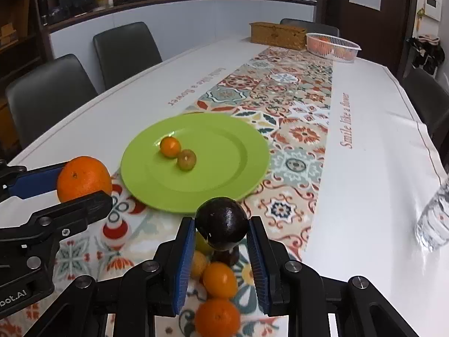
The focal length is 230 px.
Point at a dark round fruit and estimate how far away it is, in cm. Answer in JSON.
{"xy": [220, 219], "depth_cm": 11.0}
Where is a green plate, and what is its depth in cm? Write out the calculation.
Location: (231, 151)
Edges: (123, 181), (266, 141)
Span in pixels = √((266 - 123)² + (181 - 141)²) = 148 px
Real span ≈ 21.3 cm
Distance = focal length · real span / span in pixels = 230 · 21.3 / 148 = 33.1 cm
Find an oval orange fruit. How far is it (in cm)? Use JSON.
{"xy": [84, 176], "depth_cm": 12.1}
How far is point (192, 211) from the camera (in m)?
0.248
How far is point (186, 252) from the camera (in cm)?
8.8
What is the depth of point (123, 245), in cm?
23.5
